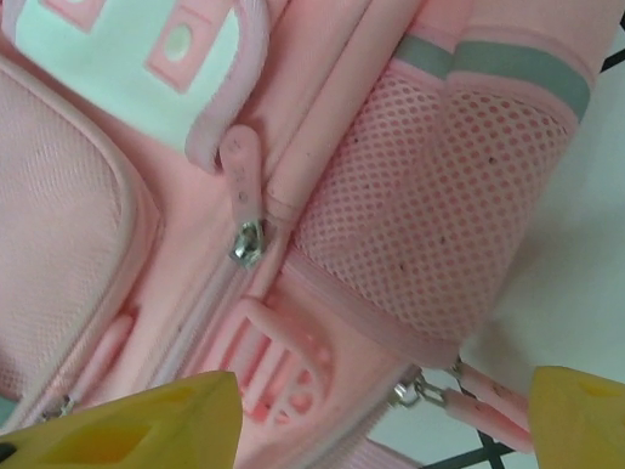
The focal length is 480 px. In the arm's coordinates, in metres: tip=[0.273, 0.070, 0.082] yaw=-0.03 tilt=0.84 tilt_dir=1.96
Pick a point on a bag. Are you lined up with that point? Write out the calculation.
Bag: at (350, 163)
Spot straight below the gripper: (463, 379)
Gap right in the image: about -0.020 m
Gap up in the image: about 0.061 m
Image right, in the arm's axes = (cos(yaw), sin(yaw)) = (cos(-0.03), sin(-0.03)) = (1.000, -0.030)
Image up, in the arm's axes = (-sin(yaw), cos(yaw)) = (0.030, 1.000)
Move = gap right * image right + gap up * image up = -0.020 * (1.000, -0.030) + 0.061 * (0.030, 1.000) = (-0.018, 0.062) m
Goal = tip + move = (0.273, 0.070) + (-0.018, 0.062) = (0.255, 0.132) m
Distance to move = sqrt((-0.018)^2 + 0.062^2) = 0.065 m
Lined up (within 0.02 m)? 0.065 >= 0.02, so no
